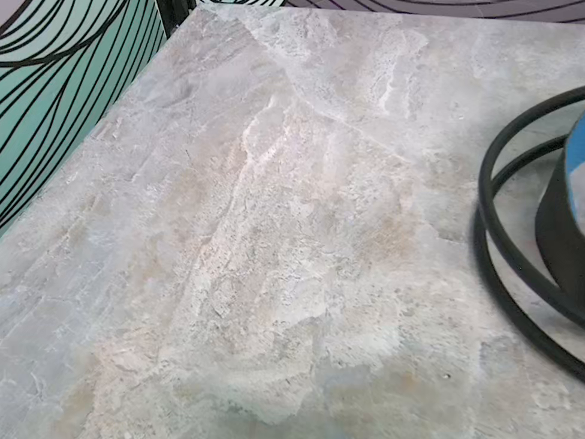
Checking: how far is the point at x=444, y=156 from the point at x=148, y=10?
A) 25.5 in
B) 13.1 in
B)
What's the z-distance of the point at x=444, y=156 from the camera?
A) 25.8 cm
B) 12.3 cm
A)
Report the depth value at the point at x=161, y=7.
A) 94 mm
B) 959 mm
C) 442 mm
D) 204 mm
C)
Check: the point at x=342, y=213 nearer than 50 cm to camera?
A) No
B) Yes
B)
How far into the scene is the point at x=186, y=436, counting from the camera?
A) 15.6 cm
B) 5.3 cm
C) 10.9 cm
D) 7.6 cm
A)
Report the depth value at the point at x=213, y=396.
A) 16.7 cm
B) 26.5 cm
A)
